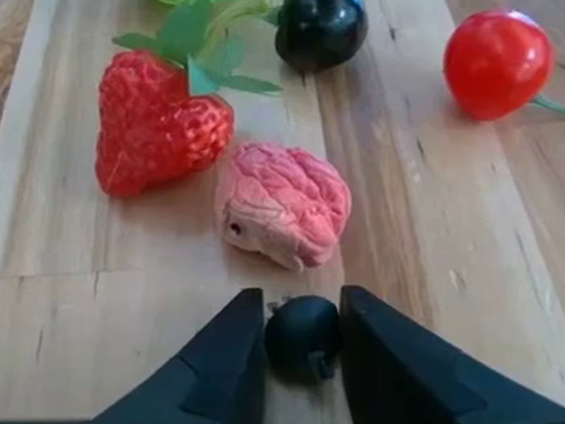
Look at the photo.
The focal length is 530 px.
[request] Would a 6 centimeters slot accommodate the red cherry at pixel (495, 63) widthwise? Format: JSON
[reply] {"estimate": true}
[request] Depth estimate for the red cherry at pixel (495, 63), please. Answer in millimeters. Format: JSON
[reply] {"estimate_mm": 124}
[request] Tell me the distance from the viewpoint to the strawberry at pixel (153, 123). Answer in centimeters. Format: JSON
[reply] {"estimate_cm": 11.2}
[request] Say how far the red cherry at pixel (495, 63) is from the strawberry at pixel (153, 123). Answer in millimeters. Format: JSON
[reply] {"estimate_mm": 80}
